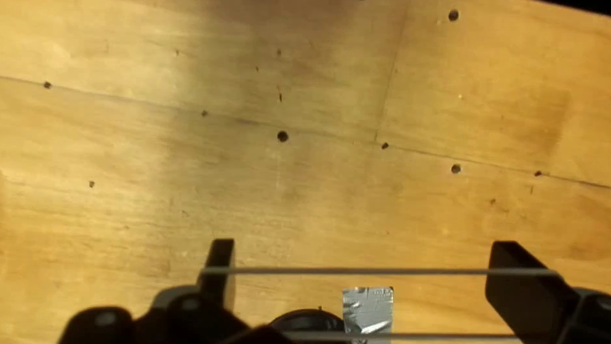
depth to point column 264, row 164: 41 centimeters
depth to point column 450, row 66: 42 centimeters
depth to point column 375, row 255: 45 centimeters
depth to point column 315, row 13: 39 centimeters
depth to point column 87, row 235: 41 centimeters
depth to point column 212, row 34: 38 centimeters
